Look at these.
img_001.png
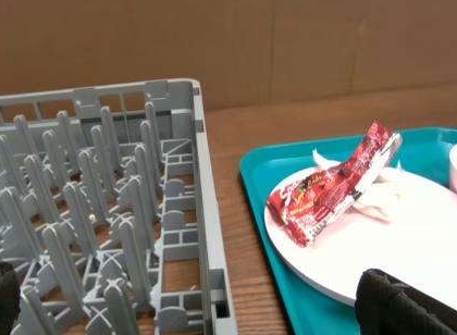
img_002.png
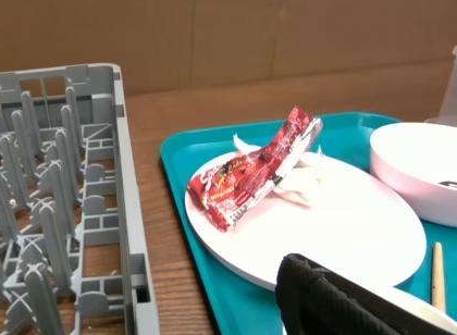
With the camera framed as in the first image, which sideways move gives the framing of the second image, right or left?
Right.
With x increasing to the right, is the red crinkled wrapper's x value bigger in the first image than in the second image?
Yes.
